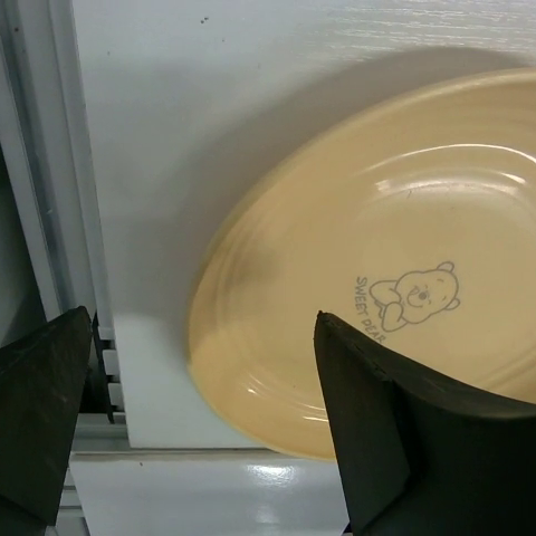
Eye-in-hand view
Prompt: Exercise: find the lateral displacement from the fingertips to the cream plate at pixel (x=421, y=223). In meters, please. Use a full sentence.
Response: With respect to the gripper tips, the lateral displacement of the cream plate at pixel (x=421, y=223) is 0.082 meters right.

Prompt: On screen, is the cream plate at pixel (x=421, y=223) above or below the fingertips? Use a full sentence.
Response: The cream plate at pixel (x=421, y=223) appears above the fingertips in the camera image.

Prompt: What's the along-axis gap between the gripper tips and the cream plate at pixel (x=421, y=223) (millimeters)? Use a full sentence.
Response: In the pointing direction, the distance still to close between the jaws and the cream plate at pixel (x=421, y=223) is 38 millimeters.

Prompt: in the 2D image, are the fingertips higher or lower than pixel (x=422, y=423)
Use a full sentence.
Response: In the 2D image, the fingertips appear higher than pixel (x=422, y=423).

